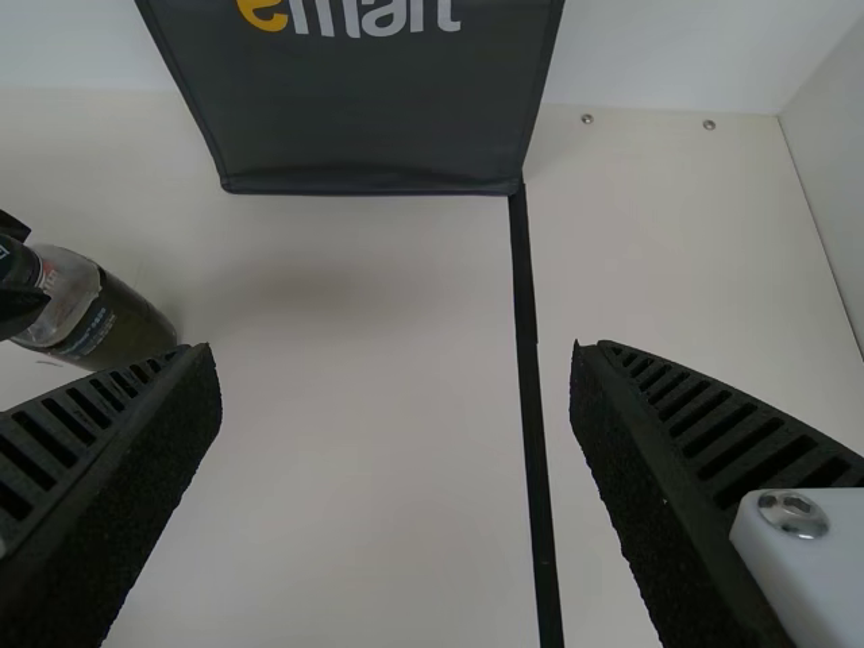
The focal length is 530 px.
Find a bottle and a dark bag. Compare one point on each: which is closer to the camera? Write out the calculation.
Bottle: at (95, 324), depth ≈ 33.4 cm
Dark bag: at (313, 95), depth ≈ 41.4 cm
Compare the depths: 33.4 < 41.4
Answer: bottle
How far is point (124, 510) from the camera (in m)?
0.08
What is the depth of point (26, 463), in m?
0.08
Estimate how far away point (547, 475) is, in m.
0.42
